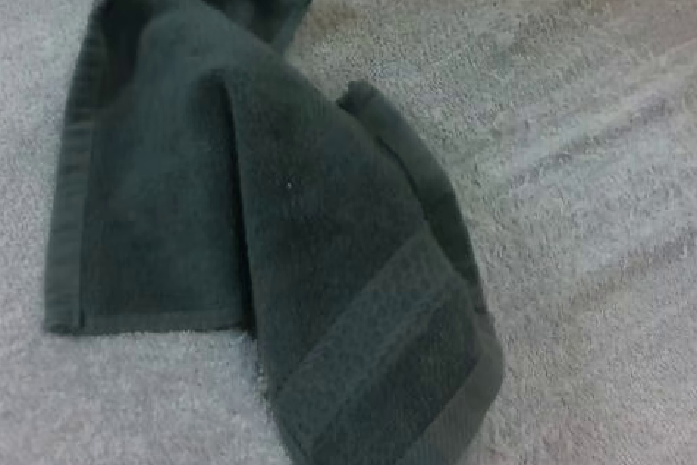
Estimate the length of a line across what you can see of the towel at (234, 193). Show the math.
True size ≈ 23.4 cm
Endpoints: (72, 85), (501, 371)
Apparent size = √((501 - 72)² + (371 - 85)²) = 516 px
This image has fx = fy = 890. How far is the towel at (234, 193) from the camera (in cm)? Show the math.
Depth = focal length · true size / apparent size = 890 · 23.4 / 516 = 40.4 cm
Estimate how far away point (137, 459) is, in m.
0.354
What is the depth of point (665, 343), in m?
0.426
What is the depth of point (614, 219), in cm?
45.9
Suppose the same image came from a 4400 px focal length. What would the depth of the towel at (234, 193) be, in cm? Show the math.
Depth = focal length · true size / apparent size = 4400 · 23.4 / 516 = 199.5 cm
